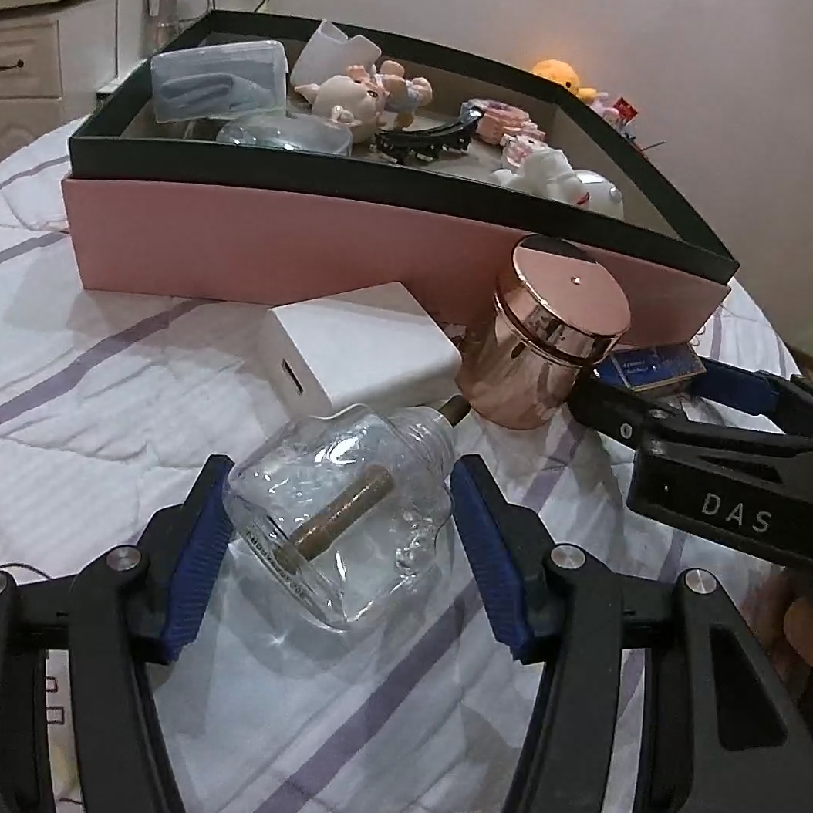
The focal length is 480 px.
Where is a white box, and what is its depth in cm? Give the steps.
Location: (371, 348)
Endpoints: (268, 373), (444, 335)
Span in pixels = √((444 - 268)² + (373 - 335)²) = 180 px
Actual span ≈ 5.6 cm
Depth = focal length · actual span / span in pixels = 480 · 5.6 / 180 = 14.9 cm
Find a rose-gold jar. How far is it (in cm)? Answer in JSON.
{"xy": [559, 317], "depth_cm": 12.2}
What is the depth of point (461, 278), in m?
0.162
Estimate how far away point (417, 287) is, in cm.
16.5
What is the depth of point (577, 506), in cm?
13.5
